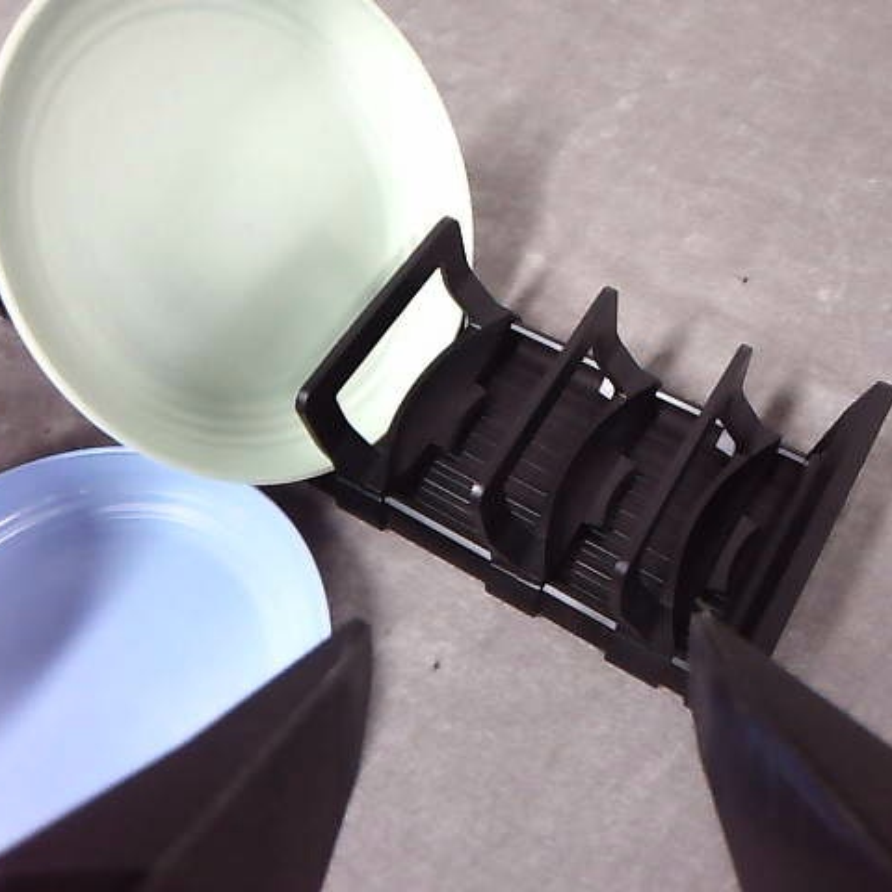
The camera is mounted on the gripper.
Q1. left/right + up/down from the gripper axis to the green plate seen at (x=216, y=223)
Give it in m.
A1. Left 0.119 metres; up 0.034 metres

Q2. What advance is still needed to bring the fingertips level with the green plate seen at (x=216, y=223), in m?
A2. 0.227 metres

